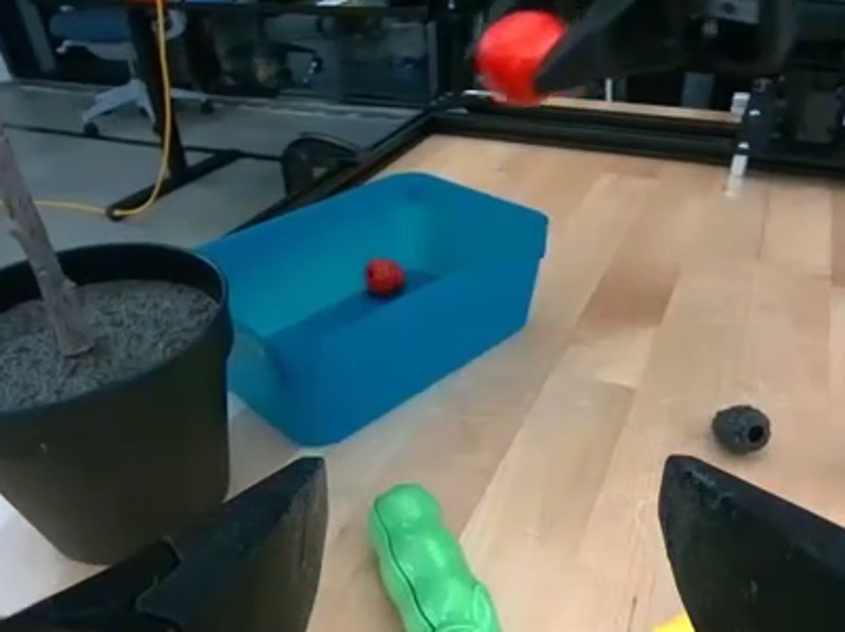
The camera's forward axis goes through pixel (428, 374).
Measured from the gripper fingertips, where does the lumpy green pea pod sit? Use m and the camera axes x right, y down, z forward, and give x, y, z.
=> (-0.007, 0.056, 0.123)
how far away is the small dark knobbly ball from the gripper's fingertips in x, y and z? use m and camera axes x right, y down, z forward, measuring from the fingertips.
=> (0.133, 0.007, 0.199)
